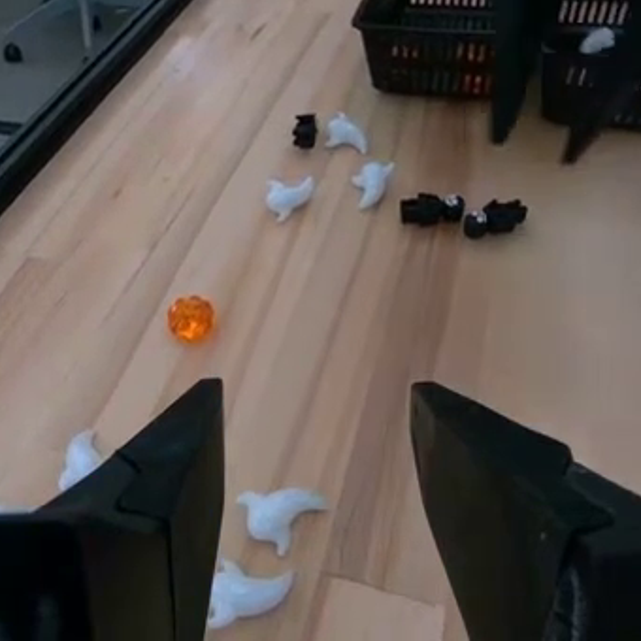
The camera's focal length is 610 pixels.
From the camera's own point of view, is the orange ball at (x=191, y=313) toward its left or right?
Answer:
left
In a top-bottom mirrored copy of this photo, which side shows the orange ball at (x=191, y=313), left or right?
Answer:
left
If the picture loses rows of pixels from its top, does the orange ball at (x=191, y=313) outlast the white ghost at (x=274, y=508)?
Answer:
no
